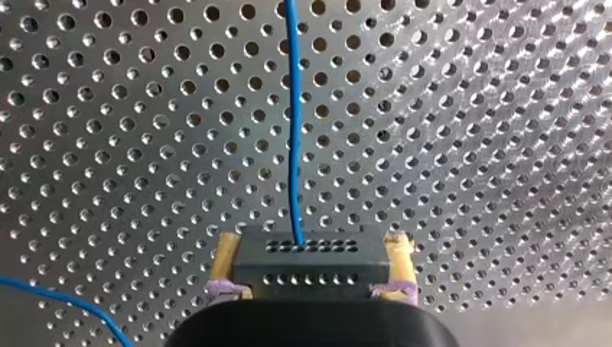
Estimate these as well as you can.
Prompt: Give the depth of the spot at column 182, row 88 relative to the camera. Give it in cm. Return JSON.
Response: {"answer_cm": 26.0}

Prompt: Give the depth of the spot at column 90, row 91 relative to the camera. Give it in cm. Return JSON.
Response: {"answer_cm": 26.0}

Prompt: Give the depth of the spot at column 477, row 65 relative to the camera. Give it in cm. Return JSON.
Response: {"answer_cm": 27.3}

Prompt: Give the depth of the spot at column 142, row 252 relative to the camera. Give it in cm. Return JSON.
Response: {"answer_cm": 30.5}

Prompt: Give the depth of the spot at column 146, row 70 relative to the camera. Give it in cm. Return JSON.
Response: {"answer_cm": 25.3}

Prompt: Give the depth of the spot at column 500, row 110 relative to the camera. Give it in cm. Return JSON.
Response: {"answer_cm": 28.3}

